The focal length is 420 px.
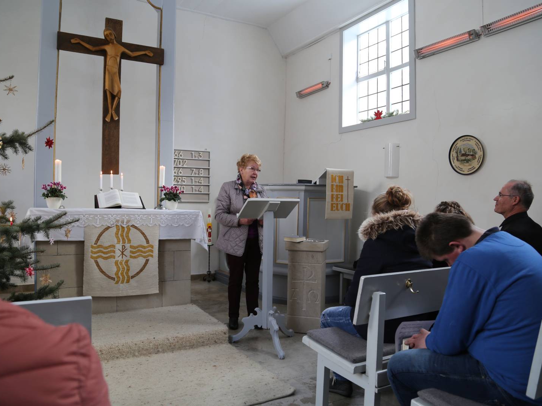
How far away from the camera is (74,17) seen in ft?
19.6

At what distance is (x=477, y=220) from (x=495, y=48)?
178 centimetres

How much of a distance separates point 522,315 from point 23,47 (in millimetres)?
6407

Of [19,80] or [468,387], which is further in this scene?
[19,80]

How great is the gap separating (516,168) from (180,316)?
3.55m

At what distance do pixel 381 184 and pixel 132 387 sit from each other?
399 centimetres

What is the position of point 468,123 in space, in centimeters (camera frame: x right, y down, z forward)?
(214, -86, 464)

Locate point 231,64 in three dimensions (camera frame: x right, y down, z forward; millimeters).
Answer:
(-685, -2393, 7283)

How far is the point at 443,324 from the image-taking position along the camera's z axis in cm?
165

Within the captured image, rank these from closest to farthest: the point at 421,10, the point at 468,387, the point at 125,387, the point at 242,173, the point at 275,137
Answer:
the point at 468,387, the point at 125,387, the point at 242,173, the point at 421,10, the point at 275,137

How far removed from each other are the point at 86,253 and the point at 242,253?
1457 mm

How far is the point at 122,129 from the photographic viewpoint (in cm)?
633

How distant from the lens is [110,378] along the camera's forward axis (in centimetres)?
293

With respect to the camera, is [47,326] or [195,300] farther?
[195,300]

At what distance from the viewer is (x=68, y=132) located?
595 centimetres

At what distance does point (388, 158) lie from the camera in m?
5.42

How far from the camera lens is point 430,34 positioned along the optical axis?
5.03m

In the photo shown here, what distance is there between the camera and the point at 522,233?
3.58 m

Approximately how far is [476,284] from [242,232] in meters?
2.48

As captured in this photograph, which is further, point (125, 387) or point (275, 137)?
point (275, 137)

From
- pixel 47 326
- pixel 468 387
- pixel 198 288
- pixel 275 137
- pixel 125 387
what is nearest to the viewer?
pixel 47 326

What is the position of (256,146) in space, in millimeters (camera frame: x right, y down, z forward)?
(-266, -1015, 7540)

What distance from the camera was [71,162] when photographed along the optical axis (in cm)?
594
